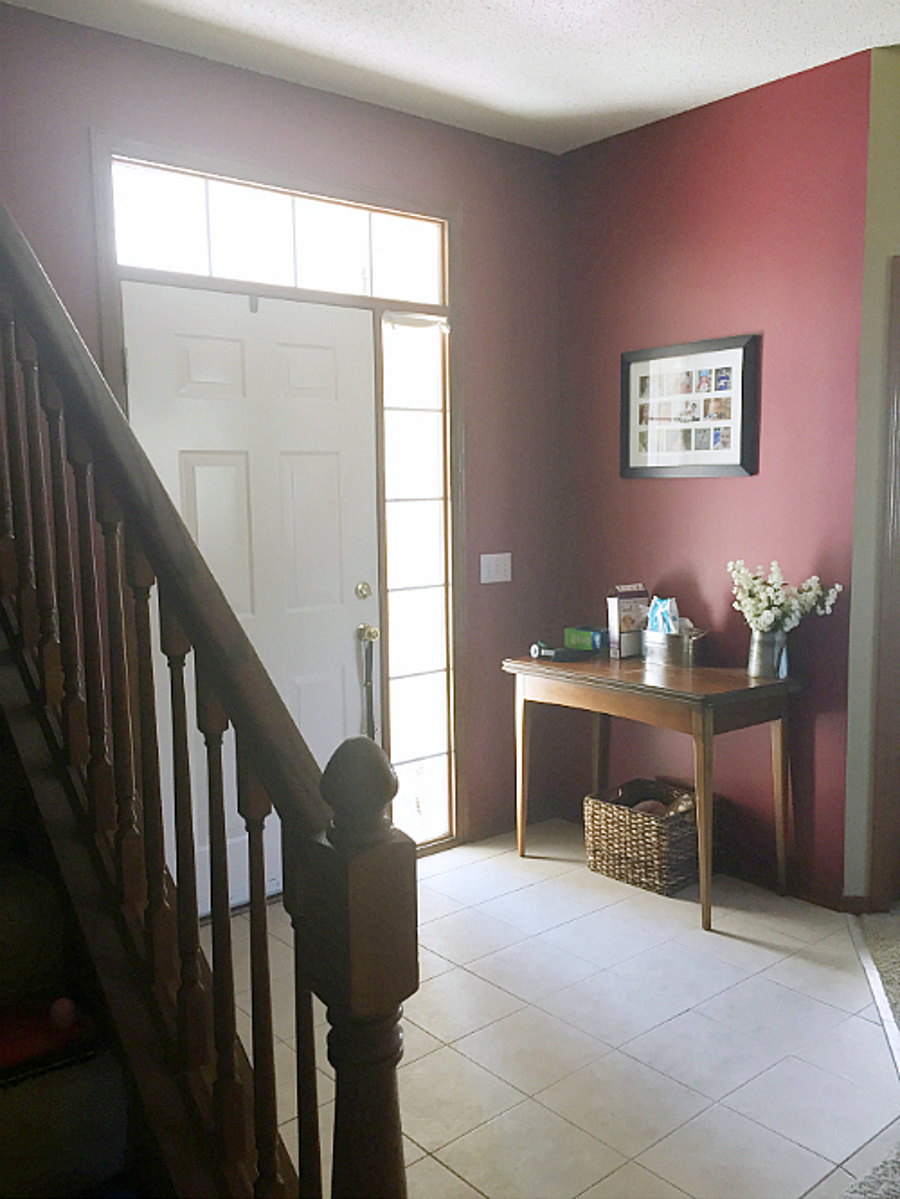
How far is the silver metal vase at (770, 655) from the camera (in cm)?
341.6
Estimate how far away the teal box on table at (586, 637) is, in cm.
394.9
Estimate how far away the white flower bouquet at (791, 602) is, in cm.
336.5
